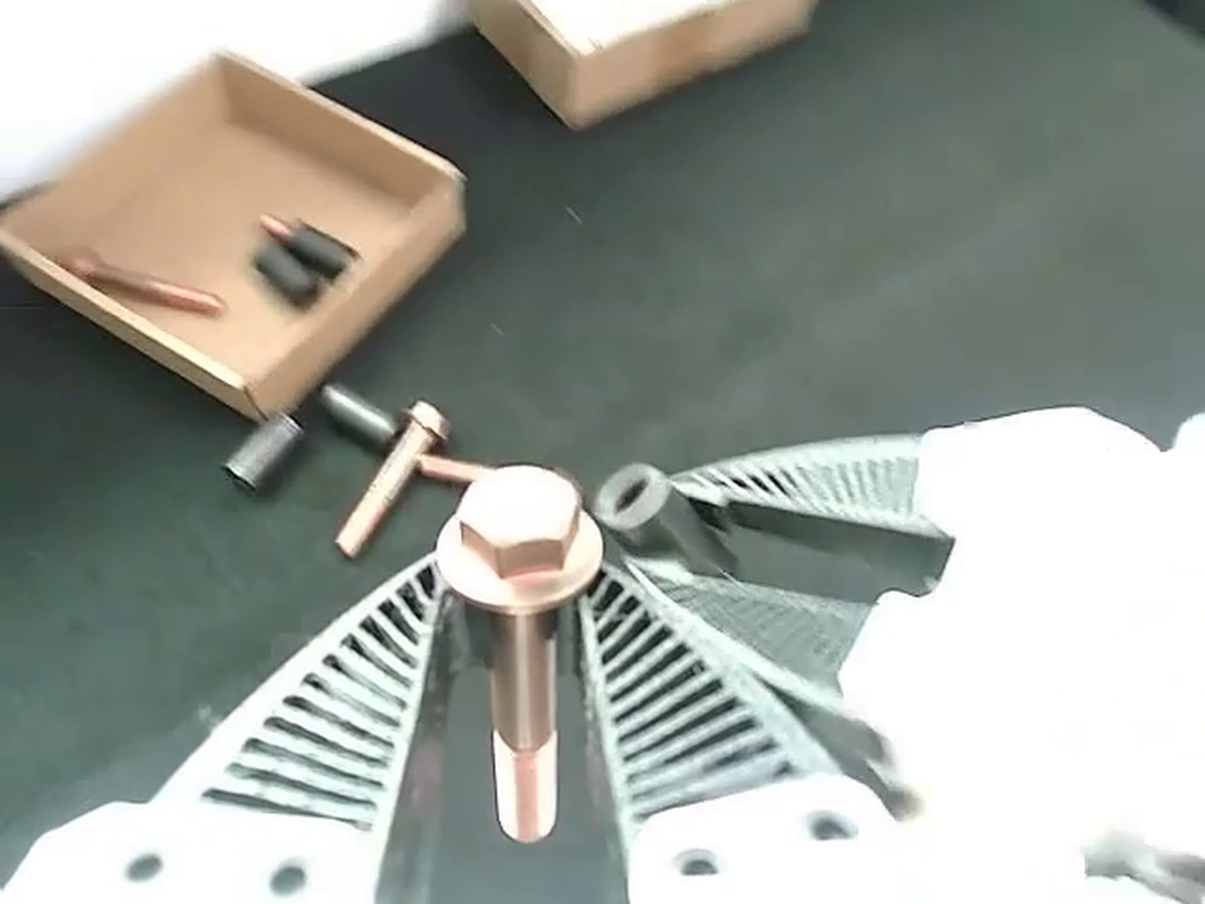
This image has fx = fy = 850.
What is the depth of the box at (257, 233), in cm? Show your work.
Real span ≈ 16.3 cm
Opposite edges: (104, 137), (385, 313)
Span in pixels = √((385 - 104)² + (313 - 137)²) = 332 px
Depth = focal length · real span / span in pixels = 850 · 16.3 / 332 = 41.7 cm
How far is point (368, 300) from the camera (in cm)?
41.7
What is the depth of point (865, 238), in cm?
50.2
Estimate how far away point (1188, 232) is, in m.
0.539
